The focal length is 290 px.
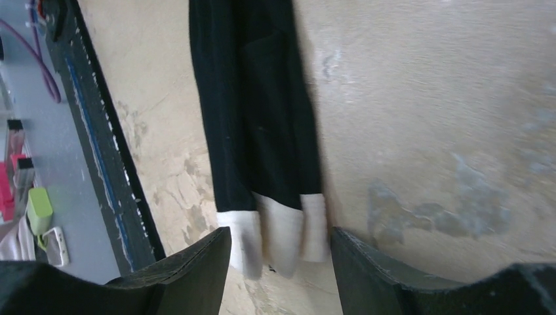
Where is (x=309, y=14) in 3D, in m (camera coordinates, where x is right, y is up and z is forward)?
(0.014, 0.076, 0.147)

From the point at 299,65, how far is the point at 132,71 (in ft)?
0.713

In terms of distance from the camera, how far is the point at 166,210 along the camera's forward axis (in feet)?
0.934

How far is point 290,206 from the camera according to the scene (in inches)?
5.82

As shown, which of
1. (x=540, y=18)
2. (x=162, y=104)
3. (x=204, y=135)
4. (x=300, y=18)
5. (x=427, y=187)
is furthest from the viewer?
(x=162, y=104)

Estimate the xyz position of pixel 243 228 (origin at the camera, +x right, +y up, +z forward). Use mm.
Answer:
(-21, -36, 154)

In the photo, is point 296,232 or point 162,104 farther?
point 162,104

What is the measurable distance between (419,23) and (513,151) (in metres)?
0.061

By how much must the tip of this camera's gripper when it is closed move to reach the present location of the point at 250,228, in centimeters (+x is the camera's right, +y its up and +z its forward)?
(-1.5, -0.1, 0.8)

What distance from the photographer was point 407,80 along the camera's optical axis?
0.395 feet

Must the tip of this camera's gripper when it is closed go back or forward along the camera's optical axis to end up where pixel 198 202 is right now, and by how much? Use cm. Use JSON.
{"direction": "forward", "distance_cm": 9.7}

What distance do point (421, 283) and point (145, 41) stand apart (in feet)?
0.956

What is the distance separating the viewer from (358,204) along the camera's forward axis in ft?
0.473

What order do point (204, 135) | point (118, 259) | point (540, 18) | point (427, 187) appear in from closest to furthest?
point (540, 18) < point (427, 187) < point (204, 135) < point (118, 259)

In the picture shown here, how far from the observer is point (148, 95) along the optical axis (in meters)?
0.274

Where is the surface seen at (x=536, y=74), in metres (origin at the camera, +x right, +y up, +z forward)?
(0.085, 0.029, 0.094)

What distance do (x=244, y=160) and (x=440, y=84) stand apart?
9.9 cm

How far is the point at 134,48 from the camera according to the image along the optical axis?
27.9 centimetres

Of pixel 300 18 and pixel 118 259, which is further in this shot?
pixel 118 259

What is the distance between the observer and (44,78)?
488 millimetres

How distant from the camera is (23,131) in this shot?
28.20 inches

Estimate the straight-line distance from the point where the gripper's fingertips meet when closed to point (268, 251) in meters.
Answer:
0.020

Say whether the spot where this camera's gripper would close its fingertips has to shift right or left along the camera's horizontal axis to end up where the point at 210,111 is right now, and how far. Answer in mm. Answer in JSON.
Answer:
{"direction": "left", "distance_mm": 45}

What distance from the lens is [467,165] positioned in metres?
0.111

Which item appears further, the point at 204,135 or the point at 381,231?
the point at 204,135

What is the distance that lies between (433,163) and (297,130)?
6.7 cm
